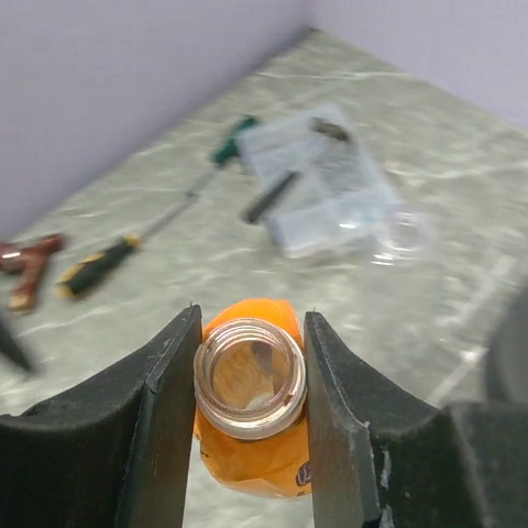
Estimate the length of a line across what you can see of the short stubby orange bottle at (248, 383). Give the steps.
Physical size ≈ 6.1 cm
Edges: (245, 300), (254, 494)
Size in pixels = √((254 - 245)² + (494 - 300)²) = 194 px
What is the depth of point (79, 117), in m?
0.616
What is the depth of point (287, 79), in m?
0.716
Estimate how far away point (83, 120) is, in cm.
62.1
